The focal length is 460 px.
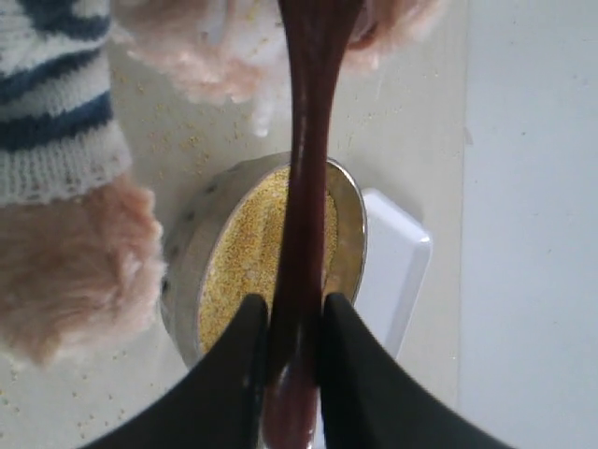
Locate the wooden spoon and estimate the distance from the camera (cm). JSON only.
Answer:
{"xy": [308, 168], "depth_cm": 10.7}

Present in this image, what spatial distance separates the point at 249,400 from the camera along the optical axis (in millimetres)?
72

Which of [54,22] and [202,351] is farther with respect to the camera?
[202,351]

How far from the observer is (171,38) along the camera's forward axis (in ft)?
0.407

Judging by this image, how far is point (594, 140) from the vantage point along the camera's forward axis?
46.9 centimetres

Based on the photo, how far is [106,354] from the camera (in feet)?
0.802

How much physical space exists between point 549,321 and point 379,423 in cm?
62.6

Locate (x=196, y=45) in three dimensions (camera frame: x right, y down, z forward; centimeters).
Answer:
(-2.7, -4.3, 12.6)

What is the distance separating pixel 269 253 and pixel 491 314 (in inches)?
19.37

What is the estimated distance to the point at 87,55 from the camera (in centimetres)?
11.0

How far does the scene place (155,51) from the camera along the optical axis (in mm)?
130

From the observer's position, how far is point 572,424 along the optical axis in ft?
2.100

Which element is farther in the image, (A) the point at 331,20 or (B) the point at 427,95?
(B) the point at 427,95

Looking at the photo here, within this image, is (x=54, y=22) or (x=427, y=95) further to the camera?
(x=427, y=95)

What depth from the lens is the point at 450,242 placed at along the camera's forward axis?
23.67 inches

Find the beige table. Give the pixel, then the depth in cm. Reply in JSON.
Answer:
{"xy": [160, 140], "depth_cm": 24.3}

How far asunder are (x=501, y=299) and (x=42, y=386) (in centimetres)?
57.3

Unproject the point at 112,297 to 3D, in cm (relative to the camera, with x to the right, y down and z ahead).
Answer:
(-4.3, 2.2, 10.9)
